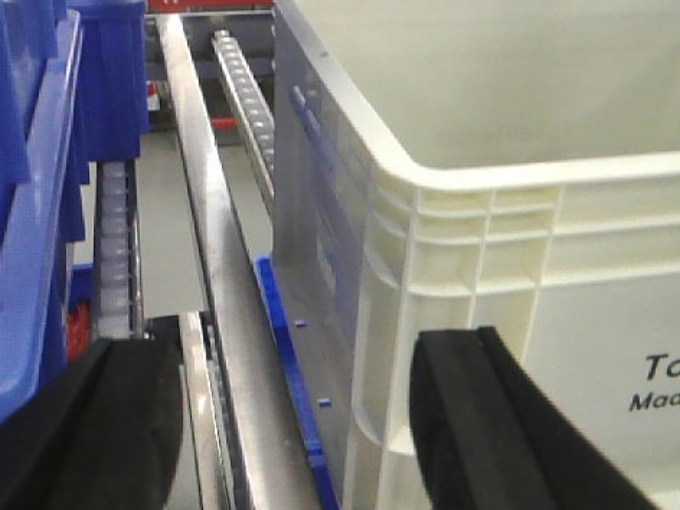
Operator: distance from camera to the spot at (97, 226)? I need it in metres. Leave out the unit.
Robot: 0.633
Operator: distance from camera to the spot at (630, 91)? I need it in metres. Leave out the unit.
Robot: 0.606
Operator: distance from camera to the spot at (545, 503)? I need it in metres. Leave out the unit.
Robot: 0.081
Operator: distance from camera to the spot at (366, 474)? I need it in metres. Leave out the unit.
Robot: 0.344
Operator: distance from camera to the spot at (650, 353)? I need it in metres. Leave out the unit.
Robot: 0.332
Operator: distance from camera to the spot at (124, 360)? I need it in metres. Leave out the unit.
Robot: 0.108
